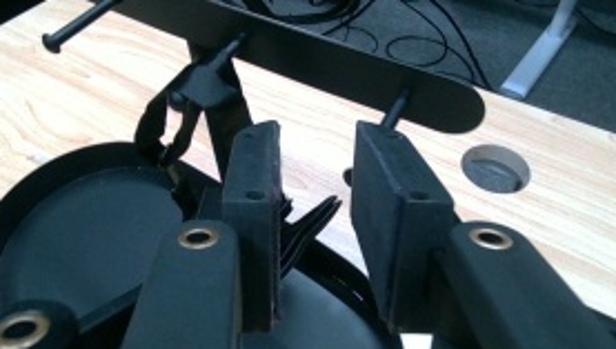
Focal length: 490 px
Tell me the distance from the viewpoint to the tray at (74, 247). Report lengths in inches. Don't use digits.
thirteen inches
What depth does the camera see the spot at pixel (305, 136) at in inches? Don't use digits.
sixteen inches
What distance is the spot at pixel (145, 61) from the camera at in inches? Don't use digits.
nineteen inches
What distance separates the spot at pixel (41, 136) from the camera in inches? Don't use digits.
sixteen inches
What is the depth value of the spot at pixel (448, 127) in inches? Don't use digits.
six inches
